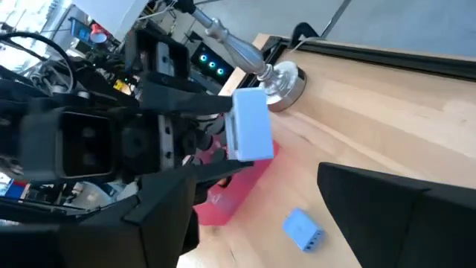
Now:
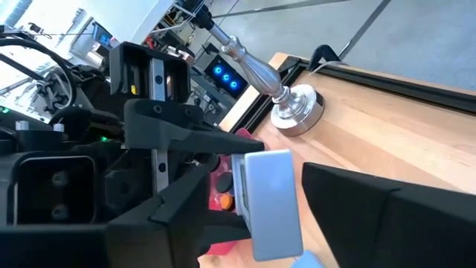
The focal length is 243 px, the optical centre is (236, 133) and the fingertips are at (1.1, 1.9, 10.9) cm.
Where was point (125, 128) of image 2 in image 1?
[140, 94]
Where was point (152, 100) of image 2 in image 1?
[160, 73]
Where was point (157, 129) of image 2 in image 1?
[166, 95]
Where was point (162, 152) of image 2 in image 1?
[167, 119]
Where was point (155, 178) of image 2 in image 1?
[161, 138]
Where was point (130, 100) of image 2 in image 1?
[144, 73]
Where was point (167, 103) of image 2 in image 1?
[172, 77]
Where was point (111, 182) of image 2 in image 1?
[126, 138]
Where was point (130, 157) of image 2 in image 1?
[141, 120]
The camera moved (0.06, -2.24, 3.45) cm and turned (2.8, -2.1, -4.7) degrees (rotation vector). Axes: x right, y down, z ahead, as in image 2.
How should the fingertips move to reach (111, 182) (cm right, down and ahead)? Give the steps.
In image 1: (126, 138)
Lens distortion: small
Corrected for the turn = (126, 138) rotated by (-2.8, 2.1, 4.7) degrees = (136, 141)
Disparity in y = 141 - 182 = -41 px
Pixels from centre = 141 - 133 = 8 px
Depth = (focal length * move down - pixels from centre * move ahead) / disparity = (243 * (-2.24) - 8 * 3.45) / (-41) = (-544.32 - 27.6) / (-41) = -571.92 / (-41) = 13.9 cm
Right of the camera = (x - centre x) * depth / focal length = (111 - 236) * 13.9 / 243 = -7.2 cm
Down from the camera = (y - centre y) * depth / focal length = (182 - 133) * 13.9 / 243 = 2.8 cm
Offset = (right, down, depth) - fingertips = (-7.2, 2.8, 13.9) - (1.1, 1.9, 10.9) = (-8.3, 0.9, 3.0) cm
Would closing now pinch that exact spot? no
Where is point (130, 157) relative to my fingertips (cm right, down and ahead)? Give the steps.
In image 1: (141, 120)
Lens distortion: small
Corrected for the turn = (141, 120) rotated by (-2.8, 2.1, 4.7) degrees = (152, 125)
Disparity in y = 125 - 157 = -32 px
Pixels from centre = 125 - 133 = -8 px
Depth = (focal length * move down - pixels from centre * move ahead) / disparity = (243 * (-2.24) - (-8) * 3.45) / (-32) = (-544.32 - (-27.6)) / (-32) = -516.72 / (-32) = 16.1 cm
Right of the camera = (x - centre x) * depth / focal length = (130 - 236) * 16.1 / 243 = -7.0 cm
Down from the camera = (y - centre y) * depth / focal length = (157 - 133) * 16.1 / 243 = 1.6 cm
Offset = (right, down, depth) - fingertips = (-7.0, 1.6, 16.1) - (1.1, 1.9, 10.9) = (-8.1, -0.3, 5.2) cm
Would closing now pinch that exact spot? no
